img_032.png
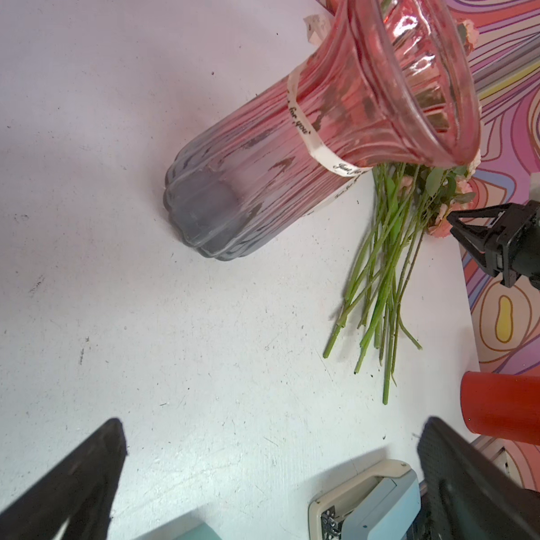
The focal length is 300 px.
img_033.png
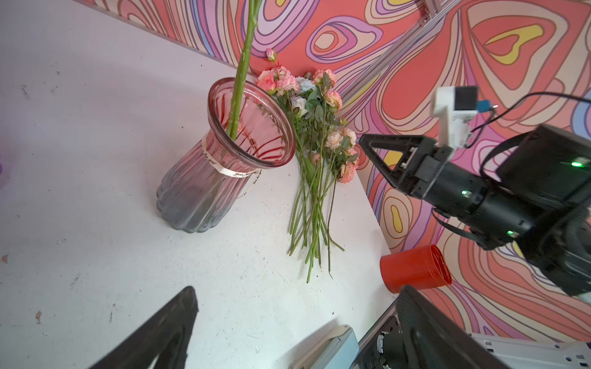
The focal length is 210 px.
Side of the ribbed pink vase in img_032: right.
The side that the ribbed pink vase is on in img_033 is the left.
